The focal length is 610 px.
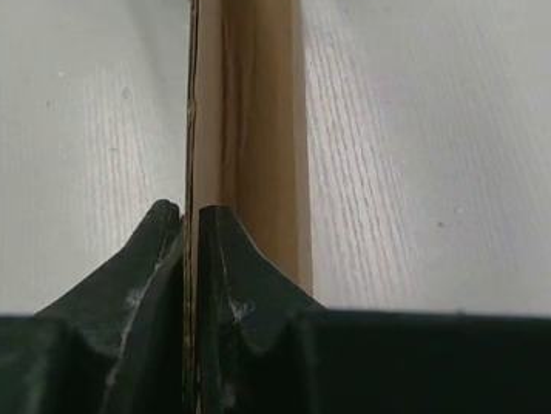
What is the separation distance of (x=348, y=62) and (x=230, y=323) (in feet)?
1.10

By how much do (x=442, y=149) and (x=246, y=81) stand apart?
17.1 cm

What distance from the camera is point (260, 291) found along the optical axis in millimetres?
91

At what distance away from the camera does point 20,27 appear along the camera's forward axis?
1.379 ft

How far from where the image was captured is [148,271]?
97 mm

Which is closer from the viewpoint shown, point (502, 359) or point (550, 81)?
point (502, 359)

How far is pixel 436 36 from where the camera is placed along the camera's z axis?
0.39 metres

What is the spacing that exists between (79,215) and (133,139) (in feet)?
0.20

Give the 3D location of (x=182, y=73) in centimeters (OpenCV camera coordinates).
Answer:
(-6.2, -9.0, 39.9)

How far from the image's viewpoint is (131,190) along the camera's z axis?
0.39 m

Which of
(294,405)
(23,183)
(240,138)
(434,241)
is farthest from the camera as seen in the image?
(23,183)

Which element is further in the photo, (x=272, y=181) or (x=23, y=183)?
(x=23, y=183)

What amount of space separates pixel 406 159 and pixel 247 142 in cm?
16.3

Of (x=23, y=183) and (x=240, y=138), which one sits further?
(x=23, y=183)

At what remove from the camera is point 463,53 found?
0.38 metres

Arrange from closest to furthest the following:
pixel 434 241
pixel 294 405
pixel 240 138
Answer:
pixel 294 405 < pixel 240 138 < pixel 434 241

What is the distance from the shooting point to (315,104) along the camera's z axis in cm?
38.7

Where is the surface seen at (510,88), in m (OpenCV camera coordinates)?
(0.141, -0.072, 0.377)

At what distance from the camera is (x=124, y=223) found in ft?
1.26

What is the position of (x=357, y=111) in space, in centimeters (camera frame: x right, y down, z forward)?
(5.1, -6.0, 38.4)

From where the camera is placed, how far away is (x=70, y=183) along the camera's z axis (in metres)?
0.39

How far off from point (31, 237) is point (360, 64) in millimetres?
243

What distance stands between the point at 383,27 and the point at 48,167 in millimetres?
241
